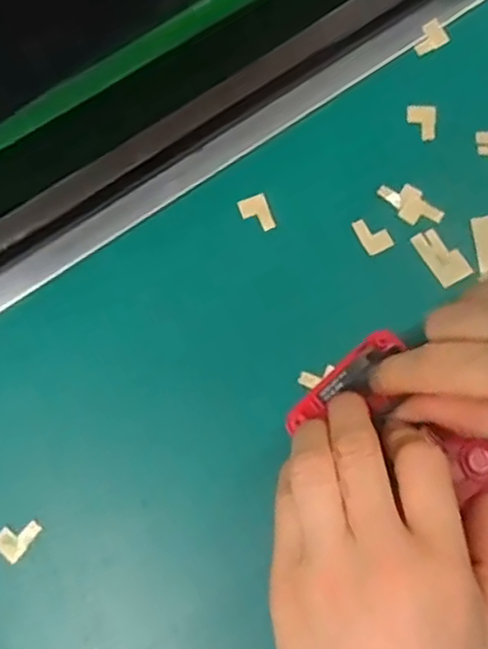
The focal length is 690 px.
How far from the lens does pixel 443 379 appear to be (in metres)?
0.25

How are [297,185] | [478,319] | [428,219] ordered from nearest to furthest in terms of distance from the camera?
1. [478,319]
2. [428,219]
3. [297,185]

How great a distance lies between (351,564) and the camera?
9.22 inches

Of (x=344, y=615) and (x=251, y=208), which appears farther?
(x=251, y=208)

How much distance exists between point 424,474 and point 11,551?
0.17 metres

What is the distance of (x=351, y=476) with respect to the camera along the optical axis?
244mm

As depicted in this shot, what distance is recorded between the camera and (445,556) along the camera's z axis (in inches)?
9.15

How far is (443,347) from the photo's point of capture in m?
0.26

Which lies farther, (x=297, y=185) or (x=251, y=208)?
(x=297, y=185)

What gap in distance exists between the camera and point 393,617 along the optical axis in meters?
0.23

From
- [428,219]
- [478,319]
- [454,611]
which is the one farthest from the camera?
[428,219]

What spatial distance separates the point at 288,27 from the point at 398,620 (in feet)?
0.96

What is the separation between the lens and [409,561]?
9.12 inches

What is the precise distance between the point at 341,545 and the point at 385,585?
0.061 ft

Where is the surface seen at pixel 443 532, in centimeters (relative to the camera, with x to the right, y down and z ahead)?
(6.8, 7.1, 23.6)

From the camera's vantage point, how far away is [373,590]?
23.0 centimetres

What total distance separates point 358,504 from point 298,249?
0.27 metres

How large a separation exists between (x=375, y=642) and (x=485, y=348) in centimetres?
10.5

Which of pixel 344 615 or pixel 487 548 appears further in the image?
pixel 487 548

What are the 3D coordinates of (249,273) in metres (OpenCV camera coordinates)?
(0.004, -0.037, 0.492)

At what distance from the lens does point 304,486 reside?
0.25m

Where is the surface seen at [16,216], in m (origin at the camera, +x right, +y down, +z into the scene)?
(-0.108, -0.052, 0.333)

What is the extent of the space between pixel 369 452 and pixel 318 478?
0.067ft
